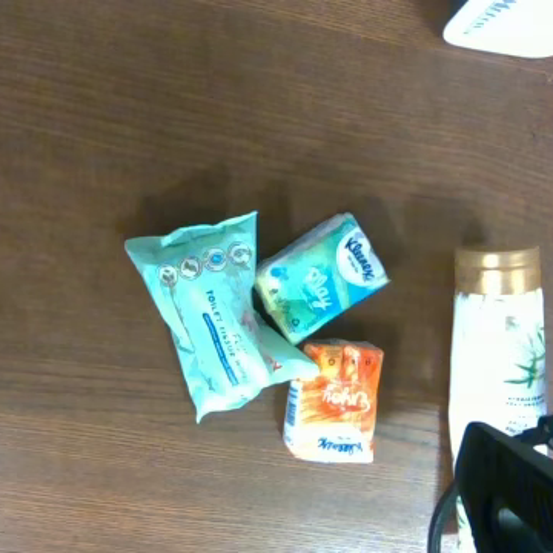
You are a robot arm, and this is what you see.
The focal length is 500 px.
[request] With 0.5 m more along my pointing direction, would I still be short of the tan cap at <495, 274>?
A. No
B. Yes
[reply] A
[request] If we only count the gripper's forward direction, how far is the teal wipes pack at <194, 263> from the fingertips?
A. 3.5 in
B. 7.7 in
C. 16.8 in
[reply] B
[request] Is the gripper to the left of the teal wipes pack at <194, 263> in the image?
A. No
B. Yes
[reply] A
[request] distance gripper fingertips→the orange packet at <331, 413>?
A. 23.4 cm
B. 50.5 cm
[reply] A
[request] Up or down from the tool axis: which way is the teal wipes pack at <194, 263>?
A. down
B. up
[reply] A
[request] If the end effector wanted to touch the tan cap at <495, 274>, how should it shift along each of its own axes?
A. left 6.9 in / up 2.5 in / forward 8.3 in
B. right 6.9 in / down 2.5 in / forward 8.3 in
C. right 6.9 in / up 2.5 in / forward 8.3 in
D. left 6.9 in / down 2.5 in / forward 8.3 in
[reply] B
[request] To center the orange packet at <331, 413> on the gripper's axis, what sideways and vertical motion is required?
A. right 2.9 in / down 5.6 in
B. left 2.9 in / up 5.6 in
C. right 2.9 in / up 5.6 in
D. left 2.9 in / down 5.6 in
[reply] A
